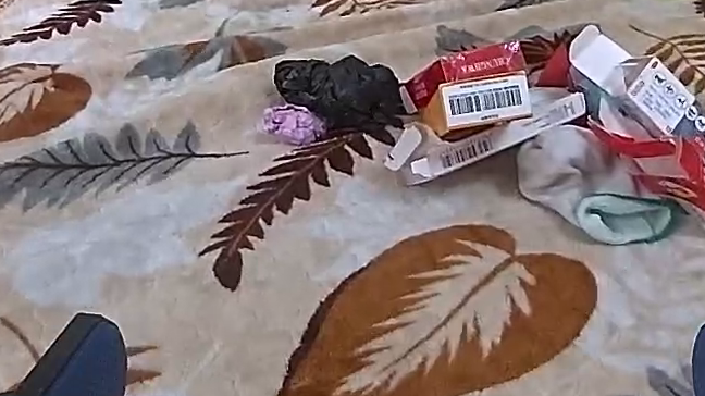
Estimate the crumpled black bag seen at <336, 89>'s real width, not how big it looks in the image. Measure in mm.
51 mm
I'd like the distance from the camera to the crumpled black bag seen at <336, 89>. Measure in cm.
42.5 cm
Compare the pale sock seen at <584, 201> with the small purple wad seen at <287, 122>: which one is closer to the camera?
the pale sock
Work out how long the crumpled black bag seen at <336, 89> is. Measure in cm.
8.7 cm
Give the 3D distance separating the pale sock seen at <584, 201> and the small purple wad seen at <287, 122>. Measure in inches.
7.5 in
